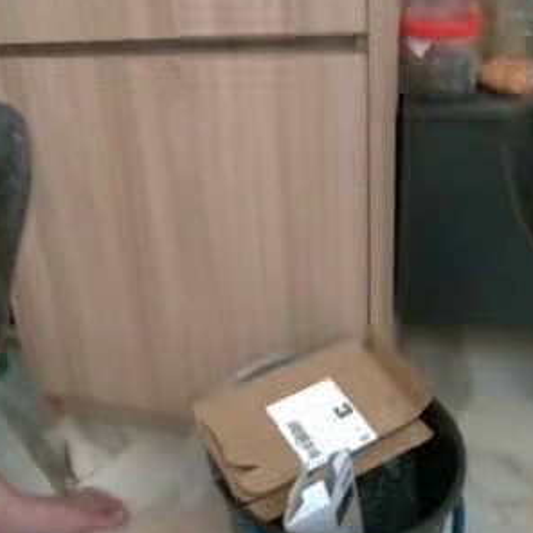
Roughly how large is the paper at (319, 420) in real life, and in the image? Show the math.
Real size ≈ 8.2 cm
Opposite edges: (300, 391), (339, 450)
Size in pixels = √((339 − 300)² + (450 − 391)²) = 71 px
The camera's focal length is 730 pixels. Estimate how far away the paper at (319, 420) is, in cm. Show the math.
Depth = focal length × real size ÷ size in pixels = 730 × 8.2 ÷ 71 = 84.3 cm
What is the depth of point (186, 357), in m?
1.09
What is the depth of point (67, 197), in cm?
104.1
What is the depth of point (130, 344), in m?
1.13
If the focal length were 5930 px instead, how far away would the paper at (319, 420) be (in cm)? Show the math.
Depth = focal length × real size ÷ size in pixels = 5930 × 8.2 ÷ 71 = 684.9 cm
